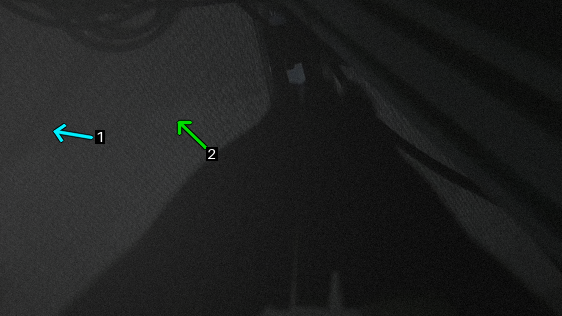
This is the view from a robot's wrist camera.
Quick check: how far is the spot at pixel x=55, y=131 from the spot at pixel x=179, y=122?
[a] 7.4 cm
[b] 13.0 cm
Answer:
b
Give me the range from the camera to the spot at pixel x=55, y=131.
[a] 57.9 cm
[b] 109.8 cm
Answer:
a
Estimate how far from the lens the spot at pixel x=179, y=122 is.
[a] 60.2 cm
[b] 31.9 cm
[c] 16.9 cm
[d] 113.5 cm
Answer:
a
